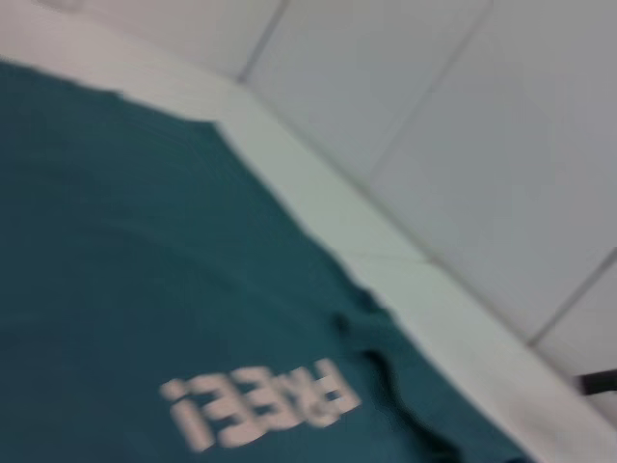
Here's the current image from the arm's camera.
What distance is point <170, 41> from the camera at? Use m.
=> Around 1.084 meters
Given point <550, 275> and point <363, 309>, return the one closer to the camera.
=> Point <363, 309>
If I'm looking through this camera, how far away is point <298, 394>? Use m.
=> Around 0.434 meters
